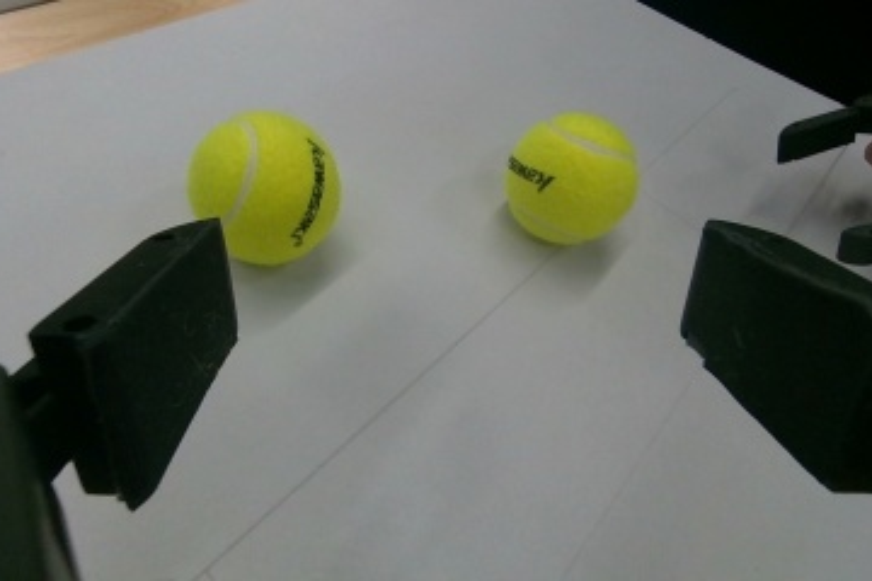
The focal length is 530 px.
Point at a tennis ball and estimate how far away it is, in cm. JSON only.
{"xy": [265, 182], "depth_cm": 20.5}
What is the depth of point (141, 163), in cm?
27.8
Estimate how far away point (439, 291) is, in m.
0.26
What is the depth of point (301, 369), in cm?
22.1
